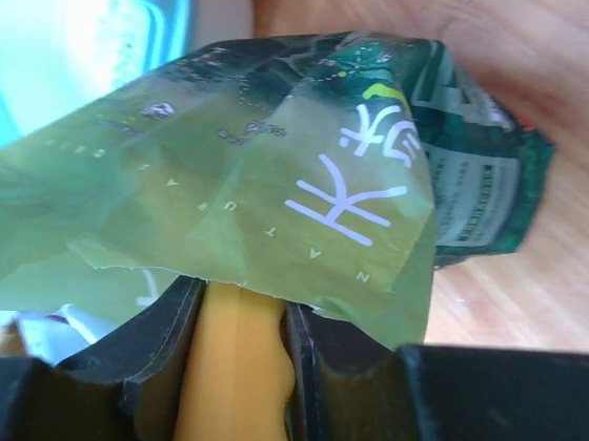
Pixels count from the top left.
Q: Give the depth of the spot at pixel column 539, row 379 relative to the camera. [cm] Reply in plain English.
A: The camera is separated from the spot at pixel column 539, row 379 by 3.5cm.
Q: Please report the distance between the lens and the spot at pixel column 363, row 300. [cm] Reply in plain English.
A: From where the picture was taken, the spot at pixel column 363, row 300 is about 11.1cm away.
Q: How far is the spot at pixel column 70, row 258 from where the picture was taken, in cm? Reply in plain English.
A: From where the picture was taken, the spot at pixel column 70, row 258 is about 11.4cm away.
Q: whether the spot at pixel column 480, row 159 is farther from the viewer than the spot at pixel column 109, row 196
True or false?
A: true
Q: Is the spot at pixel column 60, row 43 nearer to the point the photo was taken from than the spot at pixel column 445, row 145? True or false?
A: false
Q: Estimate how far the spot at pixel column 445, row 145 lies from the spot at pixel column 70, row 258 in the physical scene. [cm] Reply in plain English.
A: The real-world distance between the spot at pixel column 70, row 258 and the spot at pixel column 445, row 145 is approximately 14.7cm.
